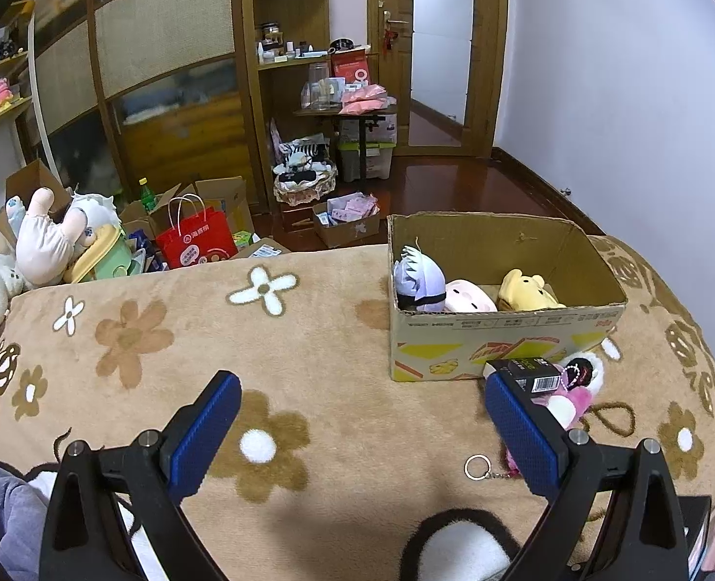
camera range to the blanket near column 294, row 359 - 0.32 metres
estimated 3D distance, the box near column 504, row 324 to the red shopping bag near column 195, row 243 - 0.87 metres
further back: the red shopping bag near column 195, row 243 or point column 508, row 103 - Point column 508, row 103
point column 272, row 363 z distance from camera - 0.31 metres
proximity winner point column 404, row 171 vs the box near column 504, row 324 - The box near column 504, row 324
